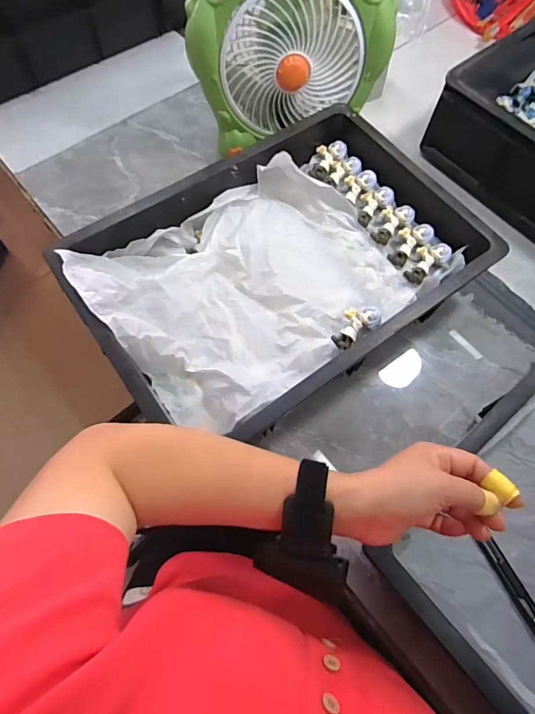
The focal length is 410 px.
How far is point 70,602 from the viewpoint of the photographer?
8.52 inches

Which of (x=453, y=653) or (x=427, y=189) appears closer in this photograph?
(x=453, y=653)

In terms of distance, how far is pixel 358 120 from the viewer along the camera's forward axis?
21.95 inches

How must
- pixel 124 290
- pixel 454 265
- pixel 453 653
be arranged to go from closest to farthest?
pixel 453 653
pixel 124 290
pixel 454 265

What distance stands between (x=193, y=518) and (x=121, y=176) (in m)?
0.540

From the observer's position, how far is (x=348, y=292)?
1.698 feet

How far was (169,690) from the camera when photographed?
0.685ft

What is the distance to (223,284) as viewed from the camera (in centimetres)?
49.7

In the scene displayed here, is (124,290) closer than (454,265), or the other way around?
(124,290)

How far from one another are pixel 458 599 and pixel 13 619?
1.245 feet

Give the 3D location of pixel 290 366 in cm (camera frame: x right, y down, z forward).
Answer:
(2.7, 1.1, 46.3)

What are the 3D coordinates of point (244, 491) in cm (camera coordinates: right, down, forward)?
(-1.7, 9.6, 29.2)

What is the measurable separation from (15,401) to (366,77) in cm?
158.8

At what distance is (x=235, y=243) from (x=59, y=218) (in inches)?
10.78

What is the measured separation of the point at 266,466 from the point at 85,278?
287mm

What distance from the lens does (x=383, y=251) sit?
551 mm

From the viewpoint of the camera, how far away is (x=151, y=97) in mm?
717

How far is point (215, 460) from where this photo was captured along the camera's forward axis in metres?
0.293

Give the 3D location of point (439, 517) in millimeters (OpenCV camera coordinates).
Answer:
(141, 132, 336)

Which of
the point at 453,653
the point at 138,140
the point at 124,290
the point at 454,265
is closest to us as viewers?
the point at 453,653

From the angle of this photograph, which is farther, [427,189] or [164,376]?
[427,189]

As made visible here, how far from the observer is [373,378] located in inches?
20.05

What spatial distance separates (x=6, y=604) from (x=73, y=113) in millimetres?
750
